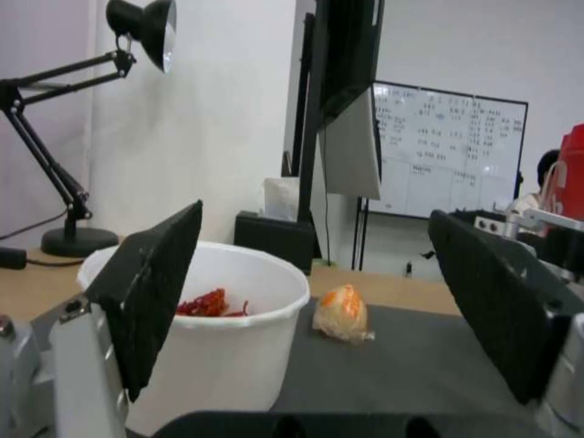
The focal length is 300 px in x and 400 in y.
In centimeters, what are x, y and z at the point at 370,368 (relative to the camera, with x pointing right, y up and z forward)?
(10.6, -15.2, 39.6)

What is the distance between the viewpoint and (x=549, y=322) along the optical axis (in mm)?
75

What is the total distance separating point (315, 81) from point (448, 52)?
2.602 metres

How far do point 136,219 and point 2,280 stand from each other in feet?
1.245

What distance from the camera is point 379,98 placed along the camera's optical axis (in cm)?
284.5

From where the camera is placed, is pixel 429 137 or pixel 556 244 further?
pixel 429 137

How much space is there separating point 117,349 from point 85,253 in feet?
2.230

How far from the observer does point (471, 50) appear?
9.549 ft

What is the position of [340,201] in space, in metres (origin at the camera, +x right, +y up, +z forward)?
(0.504, 0.135, 3.052)

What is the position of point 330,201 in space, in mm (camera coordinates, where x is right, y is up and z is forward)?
(398, 130, 3055)

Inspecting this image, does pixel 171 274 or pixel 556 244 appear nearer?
pixel 171 274

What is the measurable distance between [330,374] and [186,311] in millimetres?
198

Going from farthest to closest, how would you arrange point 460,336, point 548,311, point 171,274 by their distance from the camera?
point 460,336 → point 171,274 → point 548,311

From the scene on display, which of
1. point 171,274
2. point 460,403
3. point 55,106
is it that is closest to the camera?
point 171,274

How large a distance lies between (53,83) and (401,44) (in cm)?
296.4

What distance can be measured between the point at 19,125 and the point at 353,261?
101.96 inches

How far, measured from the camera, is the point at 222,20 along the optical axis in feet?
2.695

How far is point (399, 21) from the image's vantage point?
9.460 ft

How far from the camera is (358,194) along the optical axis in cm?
200.6

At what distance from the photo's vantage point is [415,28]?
289.0 cm

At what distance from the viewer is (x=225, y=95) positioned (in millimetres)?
838

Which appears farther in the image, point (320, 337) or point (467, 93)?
point (467, 93)

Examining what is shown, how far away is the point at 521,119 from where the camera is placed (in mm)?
2920
